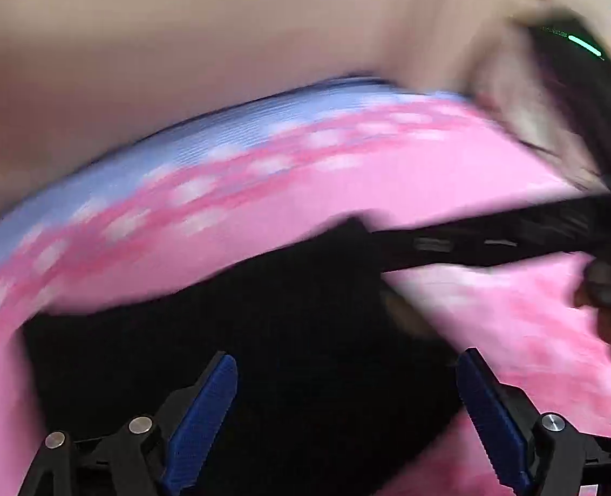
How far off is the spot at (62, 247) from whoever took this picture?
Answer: 28.9 centimetres.
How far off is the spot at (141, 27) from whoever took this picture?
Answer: 23.7 centimetres.
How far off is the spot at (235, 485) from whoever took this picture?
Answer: 16.1 centimetres.
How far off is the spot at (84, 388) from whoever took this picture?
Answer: 18.7 centimetres.
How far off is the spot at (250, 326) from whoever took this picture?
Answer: 22.6 centimetres.
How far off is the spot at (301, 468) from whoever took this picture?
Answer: 17.1 centimetres.
